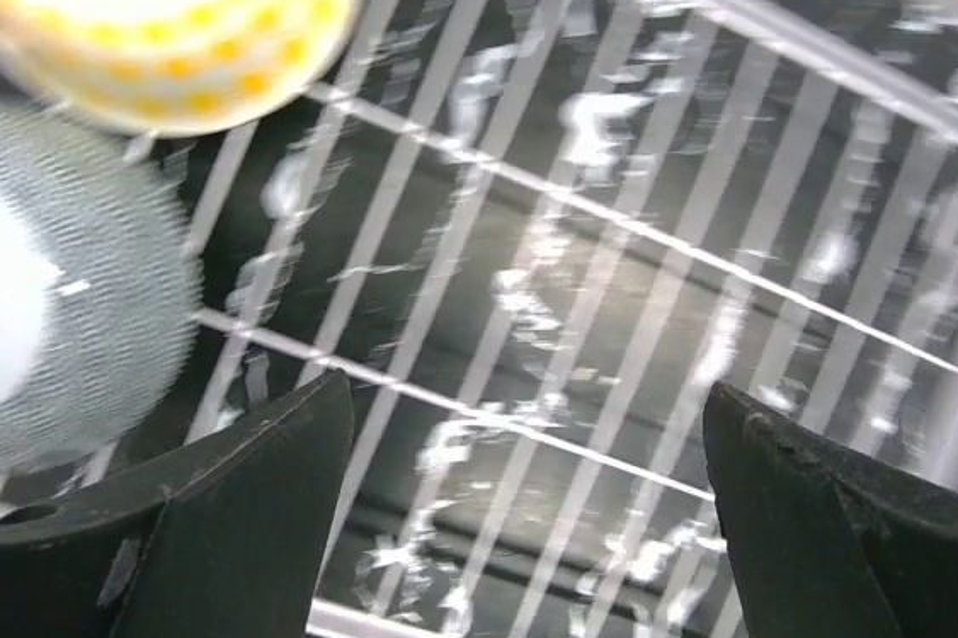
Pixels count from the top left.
I want to know how far the cream-yellow dotted bowl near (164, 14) is from the camera. A rough figure will do. Use a full sentence.
Answer: The cream-yellow dotted bowl has a depth from the camera of 17 centimetres.
To get my fingers lined up with the cream-yellow dotted bowl, which way and how far do I move sideways? A rough figure will do. Use a full sentence.
Answer: Relative to the jaws, the side-to-side position of the cream-yellow dotted bowl is 10 centimetres to the left.
